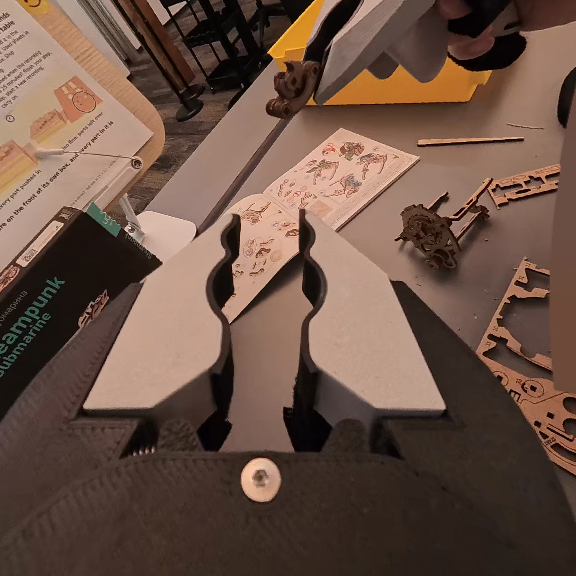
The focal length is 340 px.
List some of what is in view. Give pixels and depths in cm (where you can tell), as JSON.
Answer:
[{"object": "thin stick", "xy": [470, 141], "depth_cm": 37.0}, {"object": "booklet", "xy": [331, 187], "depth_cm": 41.9}, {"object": "table", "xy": [426, 293]}, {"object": "partly built dark model", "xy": [428, 235], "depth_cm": 29.4}]

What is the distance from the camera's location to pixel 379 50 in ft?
0.470

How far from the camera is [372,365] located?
2.95 inches

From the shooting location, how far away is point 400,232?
0.350 meters

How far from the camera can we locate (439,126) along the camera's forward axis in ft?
1.323

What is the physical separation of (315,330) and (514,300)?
0.264 m

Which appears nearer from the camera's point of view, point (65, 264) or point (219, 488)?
point (219, 488)

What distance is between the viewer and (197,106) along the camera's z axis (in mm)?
2395

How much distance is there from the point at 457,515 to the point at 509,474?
15 millimetres

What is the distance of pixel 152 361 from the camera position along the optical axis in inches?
2.91

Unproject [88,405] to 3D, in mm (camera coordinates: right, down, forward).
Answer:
(-38, 22, 66)

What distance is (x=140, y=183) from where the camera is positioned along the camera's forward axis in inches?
85.24

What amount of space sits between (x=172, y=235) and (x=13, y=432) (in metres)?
0.459

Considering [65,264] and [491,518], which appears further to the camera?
[65,264]

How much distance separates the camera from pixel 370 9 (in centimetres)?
13.5

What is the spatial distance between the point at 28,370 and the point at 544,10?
0.437 m

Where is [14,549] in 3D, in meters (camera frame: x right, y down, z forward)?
(-0.036, 0.033, 0.047)

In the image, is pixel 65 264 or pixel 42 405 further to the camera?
pixel 65 264
